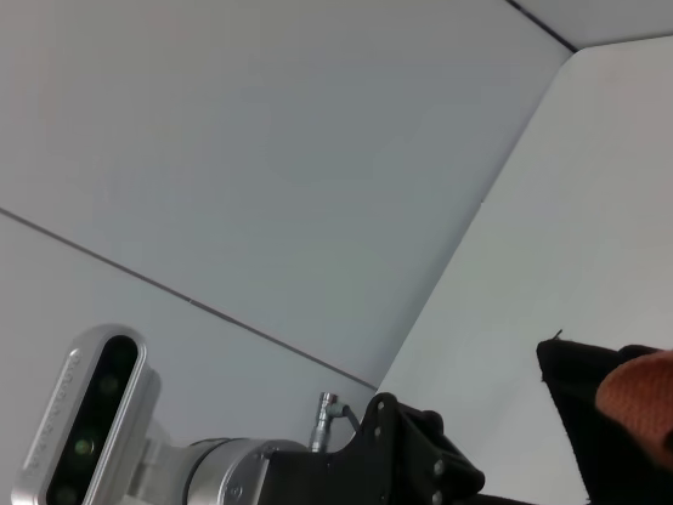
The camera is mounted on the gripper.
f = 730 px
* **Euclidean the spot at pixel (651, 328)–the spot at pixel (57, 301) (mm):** 487
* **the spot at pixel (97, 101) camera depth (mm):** 638
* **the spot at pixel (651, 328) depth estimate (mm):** 490
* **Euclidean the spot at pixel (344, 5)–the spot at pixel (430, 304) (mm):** 303
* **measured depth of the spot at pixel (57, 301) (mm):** 659
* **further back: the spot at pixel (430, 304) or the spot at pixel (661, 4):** spot at pixel (430, 304)
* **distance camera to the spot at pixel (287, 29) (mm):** 676
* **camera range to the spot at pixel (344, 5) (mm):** 687
